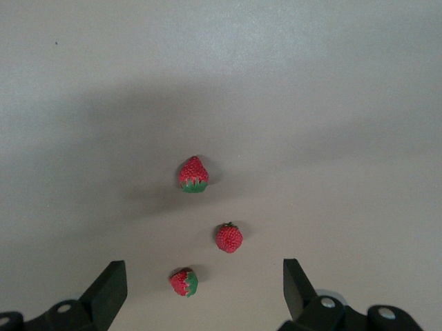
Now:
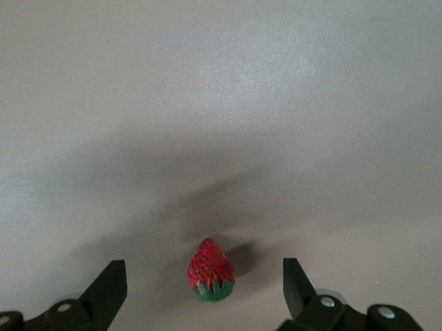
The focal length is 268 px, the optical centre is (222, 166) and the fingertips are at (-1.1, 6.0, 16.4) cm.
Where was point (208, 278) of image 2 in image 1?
[193, 177]
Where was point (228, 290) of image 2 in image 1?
[203, 186]
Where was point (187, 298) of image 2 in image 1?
[175, 197]
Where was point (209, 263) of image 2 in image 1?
[194, 169]
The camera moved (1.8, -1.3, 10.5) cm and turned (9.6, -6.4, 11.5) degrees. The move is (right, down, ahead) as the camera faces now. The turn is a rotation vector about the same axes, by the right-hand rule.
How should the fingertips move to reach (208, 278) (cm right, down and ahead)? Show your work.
Same point in image 1: (193, 177)
Lens distortion: small
With the camera's turn undone = (193, 177) rotated by (-9.6, 6.4, -11.5) degrees = (230, 225)
Shift in y = 225 − 278 = -53 px
Pixels from centre = 225 − 166 = 59 px
Depth = (focal length × move down − pixels from centre × move ahead) / shift = (268 × (-1.3) − 59 × 10.5) / (-53) = (-348.4 − 619.5) / (-53) = -967.9 / (-53) = 18.3 cm
Right of the camera = (x − centre x) × depth / focal length = (208 − 222) × 18.3 / 268 = -1.0 cm
Down from the camera = (y − centre y) × depth / focal length = (278 − 166) × 18.3 / 268 = 7.6 cm
Offset = (right, down, depth) − fingertips = (-1.0, 7.6, 18.3) − (-1.1, 6.0, 16.4) = (0.1, 1.6, 1.9) cm
Between the fingers? no
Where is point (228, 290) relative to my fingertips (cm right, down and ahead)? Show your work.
Same point in image 1: (203, 186)
Lens distortion: small
With the camera's turn undone = (203, 186) rotated by (-9.6, 6.4, -11.5) degrees = (242, 232)
Shift in y = 232 − 290 = -58 px
Pixels from centre = 232 − 166 = 66 px
Depth = (focal length × move down − pixels from centre × move ahead) / shift = (268 × (-1.3) − 66 × 10.5) / (-58) = (-348.4 − 693) / (-58) = -1041.4 / (-58) = 18.0 cm
Right of the camera = (x − centre x) × depth / focal length = (228 − 222) × 18.0 / 268 = 0.4 cm
Down from the camera = (y − centre y) × depth / focal length = (290 − 166) × 18.0 / 268 = 8.3 cm
Offset = (right, down, depth) − fingertips = (0.4, 8.3, 18.0) − (-1.1, 6.0, 16.4) = (1.5, 2.3, 1.6) cm
Between the fingers? no
